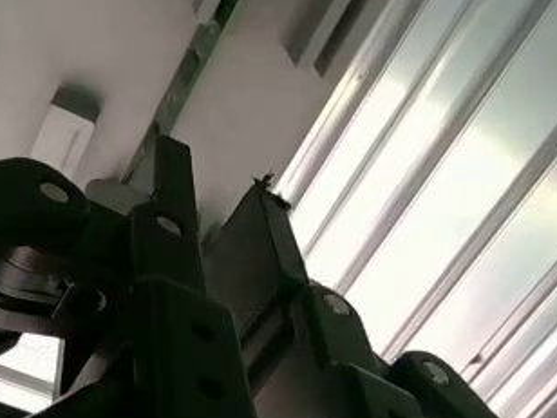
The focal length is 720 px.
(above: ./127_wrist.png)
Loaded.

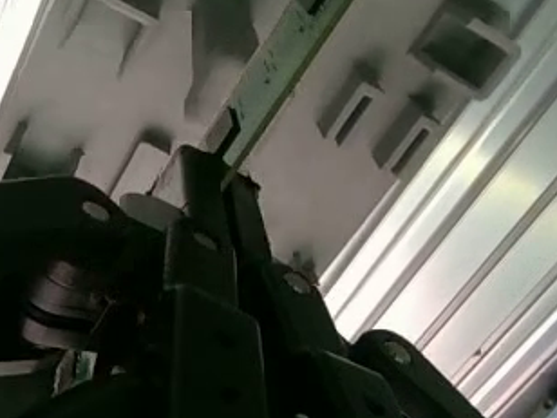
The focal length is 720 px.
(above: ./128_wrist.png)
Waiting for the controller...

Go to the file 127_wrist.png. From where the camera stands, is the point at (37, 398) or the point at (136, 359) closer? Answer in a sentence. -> Of the point at (37, 398) and the point at (136, 359), the lower depth value goes to the point at (136, 359).
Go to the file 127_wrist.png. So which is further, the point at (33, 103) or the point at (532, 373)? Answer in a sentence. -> Comparing the point at (532, 373) and the point at (33, 103), the more distant object is the point at (532, 373).
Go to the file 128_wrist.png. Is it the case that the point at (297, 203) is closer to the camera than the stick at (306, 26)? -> No
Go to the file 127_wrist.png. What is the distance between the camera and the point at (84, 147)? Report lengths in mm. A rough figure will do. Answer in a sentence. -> The estimated depth of the point at (84, 147) from the camera is 251 mm.
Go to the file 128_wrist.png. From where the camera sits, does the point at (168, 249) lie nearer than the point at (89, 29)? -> Yes
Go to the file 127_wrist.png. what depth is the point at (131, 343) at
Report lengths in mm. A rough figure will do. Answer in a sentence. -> The point at (131, 343) sits 88 mm from the camera.
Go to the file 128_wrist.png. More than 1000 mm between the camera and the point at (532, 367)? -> No
